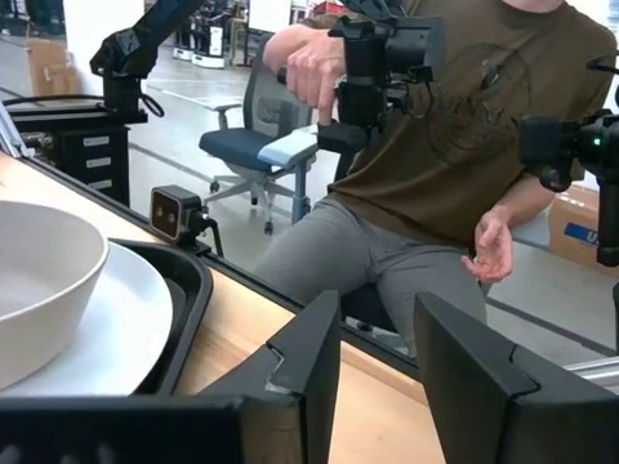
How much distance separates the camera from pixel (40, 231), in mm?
310 mm.
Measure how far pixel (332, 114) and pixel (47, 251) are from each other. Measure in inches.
10.6 in.
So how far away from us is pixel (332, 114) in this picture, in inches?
16.3 in.
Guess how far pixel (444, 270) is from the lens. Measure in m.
0.645 m.
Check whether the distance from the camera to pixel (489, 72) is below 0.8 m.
Yes.
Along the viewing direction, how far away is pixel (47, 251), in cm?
31.2 cm.
